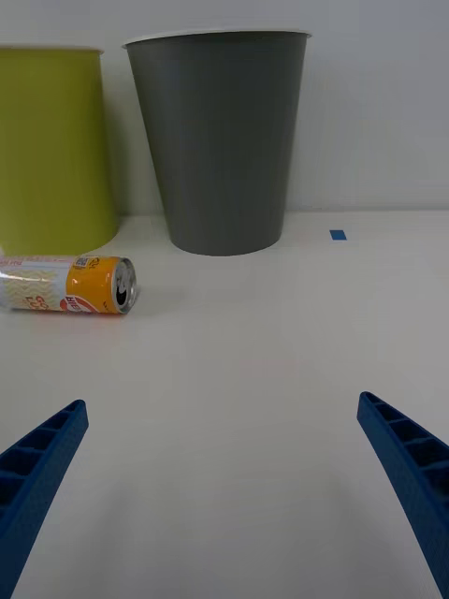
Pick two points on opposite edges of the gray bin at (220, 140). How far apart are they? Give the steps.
Physical span ≈ 22.8 cm
Edge pixels: (216, 31), (216, 255)
Span in pixels = 255 - 31 = 224 px
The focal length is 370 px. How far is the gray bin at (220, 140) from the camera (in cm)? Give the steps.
Distance = focal length · physical span / span in pixels = 370 · 22.8 / 224 = 37.7 cm
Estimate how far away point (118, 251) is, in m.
0.487
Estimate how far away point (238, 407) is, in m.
0.247
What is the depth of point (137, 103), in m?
0.521
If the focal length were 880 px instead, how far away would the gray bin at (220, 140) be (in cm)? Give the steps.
Distance = focal length · physical span / span in pixels = 880 · 22.8 / 224 = 89.6 cm
